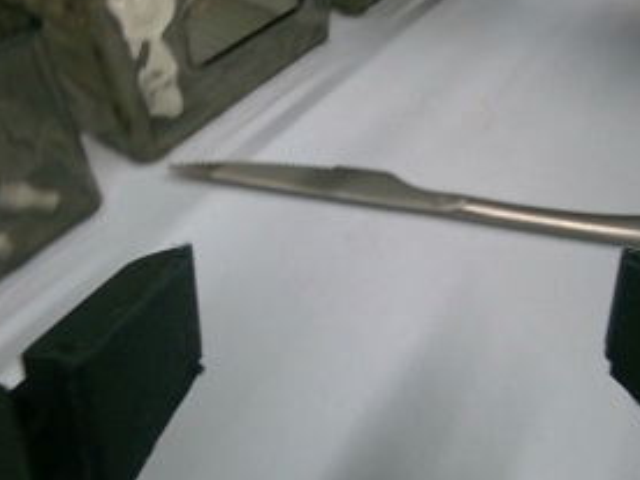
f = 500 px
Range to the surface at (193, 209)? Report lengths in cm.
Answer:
21.2
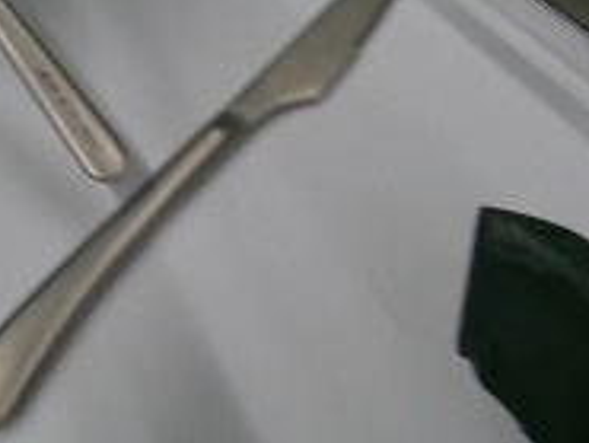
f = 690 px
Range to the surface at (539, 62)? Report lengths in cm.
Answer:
23.7
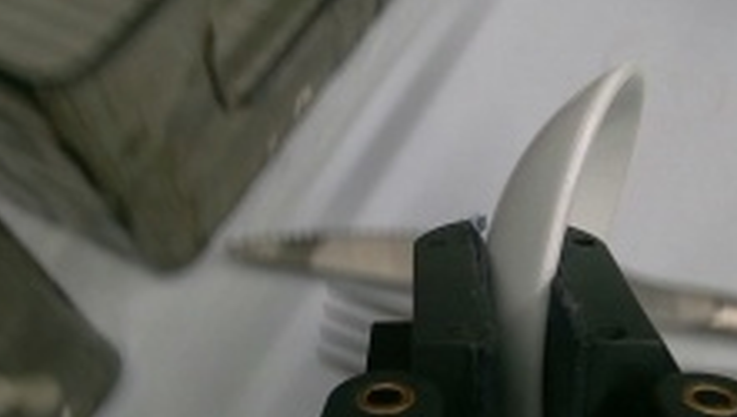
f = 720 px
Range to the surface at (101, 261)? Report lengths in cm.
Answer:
20.0
